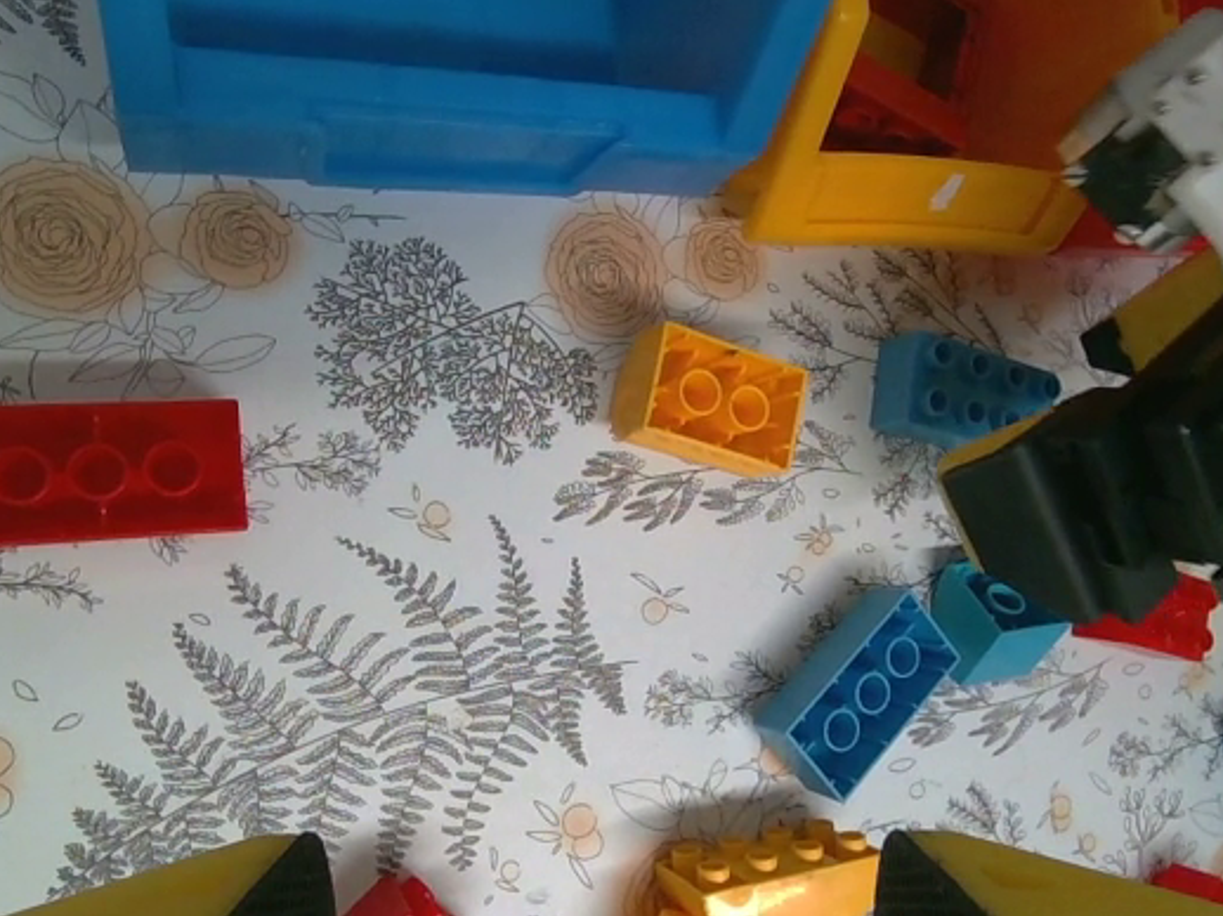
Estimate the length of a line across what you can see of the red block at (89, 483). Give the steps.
True size ≈ 3.1 cm
Opposite edges: (84, 404), (93, 538)
Size in the image = √((93 - 84)² + (538 - 404)²) = 134 px
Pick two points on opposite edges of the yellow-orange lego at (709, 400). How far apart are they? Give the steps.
True size ≈ 5.4 cm
Opposite edges: (622, 374), (798, 427)
Size in the image = √((798 - 622)² + (427 - 374)²) = 184 px
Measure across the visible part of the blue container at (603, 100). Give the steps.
True size ≈ 15.1 cm
Opposite edges: (114, 83), (792, 83)
Size in the image = 792 - 114 = 678 px
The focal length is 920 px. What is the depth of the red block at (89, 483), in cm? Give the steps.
Distance from the camera = focal length · true size / size in the image = 920 · 3.1 / 134 = 21.3 cm
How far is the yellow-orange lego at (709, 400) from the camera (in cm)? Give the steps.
Distance from the camera = focal length · true size / size in the image = 920 · 5.4 / 184 = 27.0 cm
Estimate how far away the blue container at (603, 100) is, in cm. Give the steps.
Distance from the camera = focal length · true size / size in the image = 920 · 15.1 / 678 = 20.5 cm
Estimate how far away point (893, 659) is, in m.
0.298
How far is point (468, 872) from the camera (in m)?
0.261
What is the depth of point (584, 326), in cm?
27.9
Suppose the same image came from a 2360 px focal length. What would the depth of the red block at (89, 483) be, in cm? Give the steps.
Distance from the camera = focal length · true size / size in the image = 2360 · 3.1 / 134 = 54.6 cm
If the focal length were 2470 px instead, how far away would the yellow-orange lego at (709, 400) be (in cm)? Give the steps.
Distance from the camera = focal length · true size / size in the image = 2470 · 5.4 / 184 = 72.5 cm
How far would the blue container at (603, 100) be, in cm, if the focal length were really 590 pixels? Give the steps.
Distance from the camera = focal length · true size / size in the image = 590 · 15.1 / 678 = 13.1 cm
